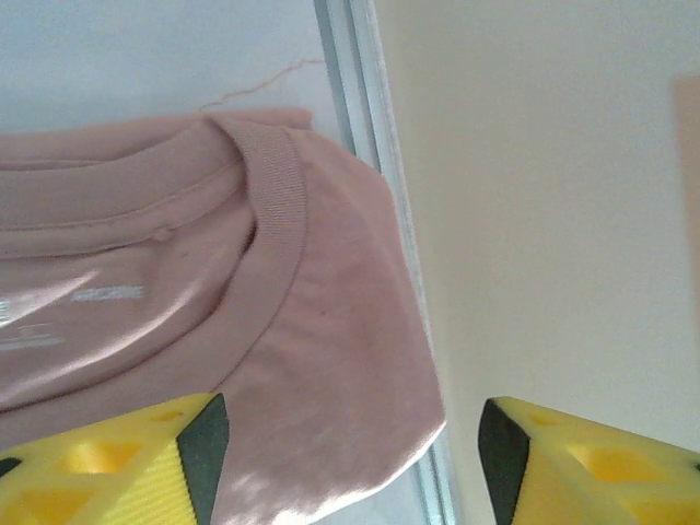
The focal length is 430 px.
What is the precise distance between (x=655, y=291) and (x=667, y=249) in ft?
0.065

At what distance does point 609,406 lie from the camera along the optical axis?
0.221m

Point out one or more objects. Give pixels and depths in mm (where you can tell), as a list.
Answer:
- side rail (348,98): 225 mm
- ribbed collar (273,186)

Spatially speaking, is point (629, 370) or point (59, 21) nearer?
point (59, 21)

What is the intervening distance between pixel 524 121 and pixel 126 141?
0.587 ft

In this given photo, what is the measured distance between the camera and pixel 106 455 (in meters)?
0.072

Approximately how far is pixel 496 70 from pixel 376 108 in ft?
0.212

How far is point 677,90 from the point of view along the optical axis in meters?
0.161

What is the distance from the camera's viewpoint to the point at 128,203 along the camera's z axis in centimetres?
14.0

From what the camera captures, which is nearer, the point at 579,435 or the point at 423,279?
the point at 579,435

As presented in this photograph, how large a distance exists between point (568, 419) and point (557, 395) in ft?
0.628

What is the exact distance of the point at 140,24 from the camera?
157 millimetres

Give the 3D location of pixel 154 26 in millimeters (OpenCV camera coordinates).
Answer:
(-73, -89, 160)

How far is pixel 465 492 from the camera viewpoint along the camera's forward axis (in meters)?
0.326

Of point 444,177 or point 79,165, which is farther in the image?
point 444,177

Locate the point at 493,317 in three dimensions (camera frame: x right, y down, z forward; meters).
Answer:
(0.090, 0.034, 0.265)

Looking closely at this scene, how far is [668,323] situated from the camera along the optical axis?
0.613ft

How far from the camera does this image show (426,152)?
0.266 m
